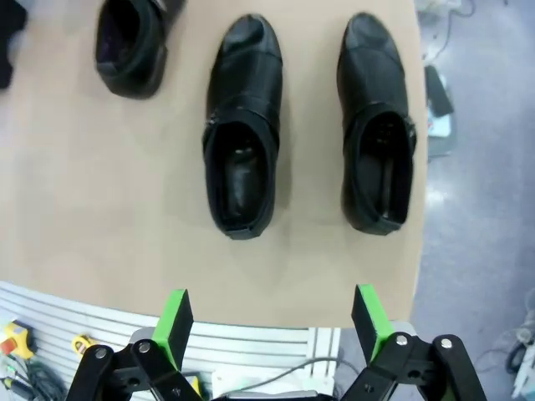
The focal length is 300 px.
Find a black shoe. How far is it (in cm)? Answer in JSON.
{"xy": [240, 141], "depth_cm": 32.5}
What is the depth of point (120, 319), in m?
0.55
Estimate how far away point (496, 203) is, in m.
1.20
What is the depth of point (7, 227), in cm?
40.3
